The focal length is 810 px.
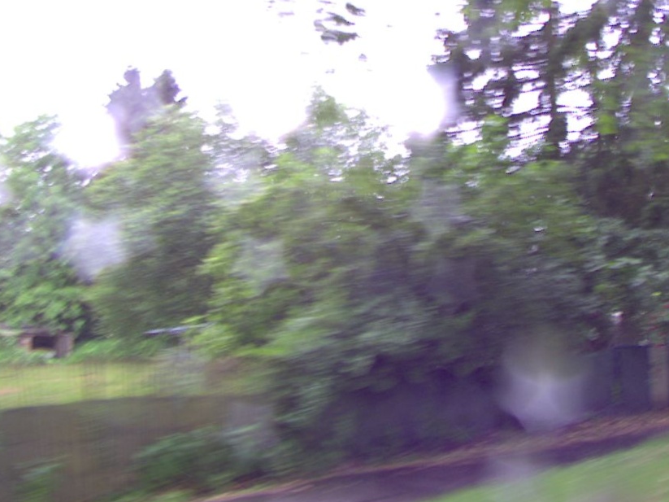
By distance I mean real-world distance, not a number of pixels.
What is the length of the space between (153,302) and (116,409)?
450 inches

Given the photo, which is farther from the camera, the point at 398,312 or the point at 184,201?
the point at 184,201

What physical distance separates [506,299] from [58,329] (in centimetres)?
4110

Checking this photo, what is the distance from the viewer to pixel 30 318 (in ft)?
154

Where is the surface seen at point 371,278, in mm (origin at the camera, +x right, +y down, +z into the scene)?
(660, 481, 14290)

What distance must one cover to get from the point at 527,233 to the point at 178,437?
8.67 meters

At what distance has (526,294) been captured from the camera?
1307 cm

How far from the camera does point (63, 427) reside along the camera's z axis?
408 inches

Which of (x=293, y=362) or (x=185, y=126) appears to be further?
(x=185, y=126)

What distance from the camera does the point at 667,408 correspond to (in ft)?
59.3

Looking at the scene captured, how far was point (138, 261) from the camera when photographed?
24754mm

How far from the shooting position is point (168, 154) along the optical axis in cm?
2296

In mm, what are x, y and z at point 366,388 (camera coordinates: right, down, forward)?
(514, 2130, 12914)

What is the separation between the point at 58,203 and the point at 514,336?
43.4 m

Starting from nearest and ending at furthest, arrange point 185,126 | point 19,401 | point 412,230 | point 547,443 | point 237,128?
1. point 19,401
2. point 547,443
3. point 412,230
4. point 185,126
5. point 237,128

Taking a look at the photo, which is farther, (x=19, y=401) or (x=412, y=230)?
(x=412, y=230)

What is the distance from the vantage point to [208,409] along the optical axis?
37.8 ft

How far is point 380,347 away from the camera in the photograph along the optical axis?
1195 cm

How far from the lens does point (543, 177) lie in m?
12.8

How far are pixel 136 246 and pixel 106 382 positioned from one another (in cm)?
1189

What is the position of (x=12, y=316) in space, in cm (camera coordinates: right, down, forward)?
(-1869, 367, 4772)

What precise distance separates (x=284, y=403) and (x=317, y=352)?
0.91m

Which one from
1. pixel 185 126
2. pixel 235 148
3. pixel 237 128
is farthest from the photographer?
pixel 235 148
